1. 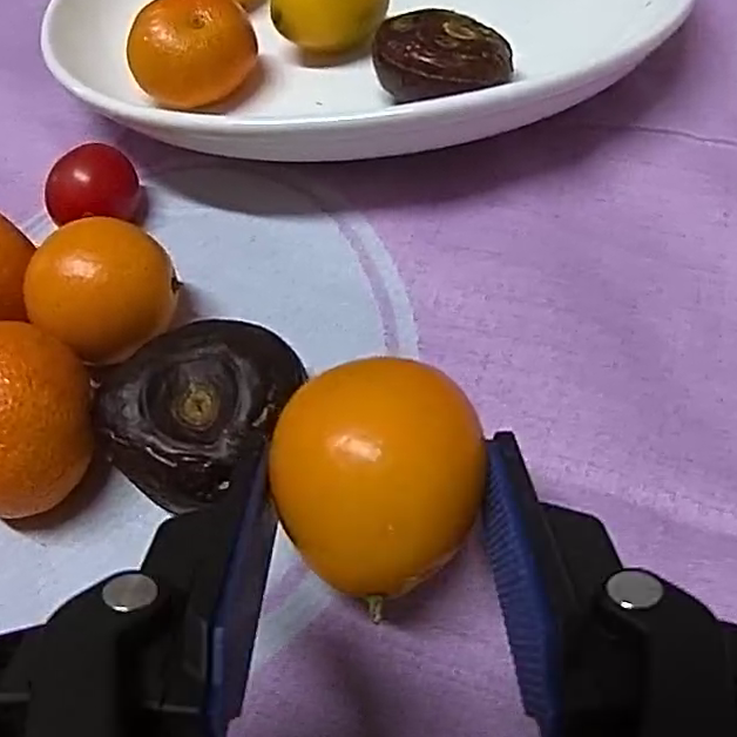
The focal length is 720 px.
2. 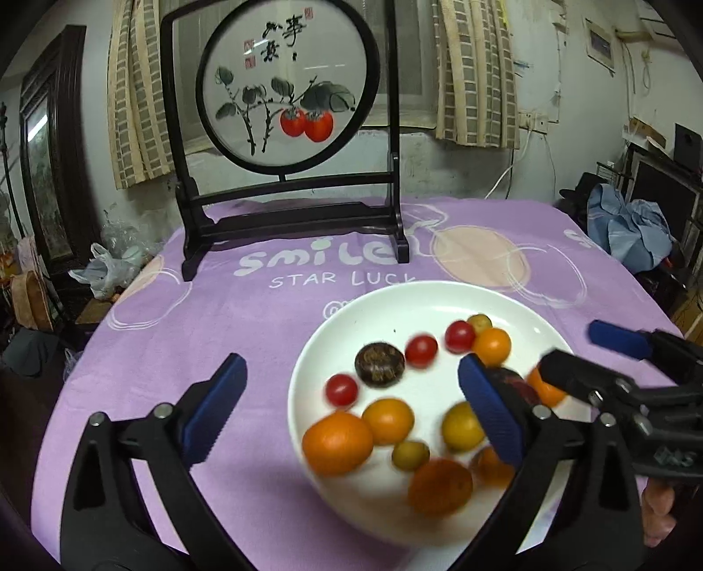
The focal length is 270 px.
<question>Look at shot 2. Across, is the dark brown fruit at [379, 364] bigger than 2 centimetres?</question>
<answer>yes</answer>
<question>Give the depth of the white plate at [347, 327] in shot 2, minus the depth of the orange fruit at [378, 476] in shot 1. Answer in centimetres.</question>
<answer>15.4 centimetres</answer>
